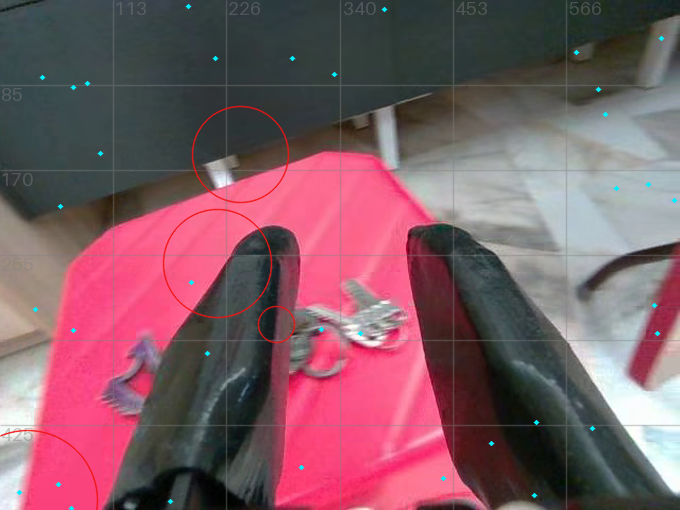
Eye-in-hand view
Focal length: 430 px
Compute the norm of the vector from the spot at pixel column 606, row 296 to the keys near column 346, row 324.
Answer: 26.7 inches.
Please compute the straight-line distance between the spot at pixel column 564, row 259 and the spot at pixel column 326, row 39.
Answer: 23.6 inches.
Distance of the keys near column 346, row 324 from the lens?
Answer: 8.8 inches.
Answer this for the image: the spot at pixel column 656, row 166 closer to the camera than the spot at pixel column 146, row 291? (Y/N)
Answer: N.
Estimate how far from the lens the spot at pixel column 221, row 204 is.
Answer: 14.0 inches.
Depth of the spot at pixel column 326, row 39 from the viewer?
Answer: 30.6 inches.
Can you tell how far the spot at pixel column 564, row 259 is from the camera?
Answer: 31.2 inches.
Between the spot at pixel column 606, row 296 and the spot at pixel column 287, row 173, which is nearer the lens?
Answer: The spot at pixel column 287, row 173.
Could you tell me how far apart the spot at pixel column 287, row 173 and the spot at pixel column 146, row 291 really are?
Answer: 5.8 inches.
